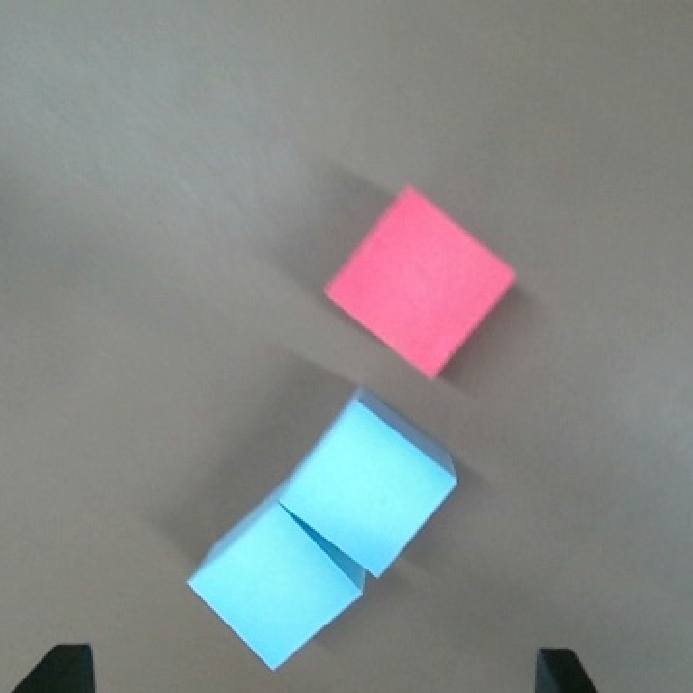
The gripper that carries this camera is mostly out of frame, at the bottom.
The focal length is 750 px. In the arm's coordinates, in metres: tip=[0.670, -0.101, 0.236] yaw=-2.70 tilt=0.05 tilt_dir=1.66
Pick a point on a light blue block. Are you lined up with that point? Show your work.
Light blue block: pixel (375, 477)
Spot straight below the gripper: (346, 487)
Gap right in the image ≈ 0.013 m
Gap up in the image ≈ 0.004 m
Image right, in the arm's axes = (cos(yaw), sin(yaw)) = (cos(-2.70), sin(-2.70)) = (-0.904, -0.427)
Image up, in the arm's axes = (-sin(yaw), cos(yaw)) = (0.427, -0.904)
Move = gap right × image right + gap up × image up = 0.013 × (-0.904, -0.427) + 0.004 × (0.427, -0.904) = (-0.010, -0.009) m
Target = tip + move = (0.670, -0.101) + (-0.010, -0.009) = (0.660, -0.110) m
Length of the move = √((-0.010)² + (-0.009)²) = 0.013 m
Lined up (within 0.02 m)? 0.013 < 0.02, so yes
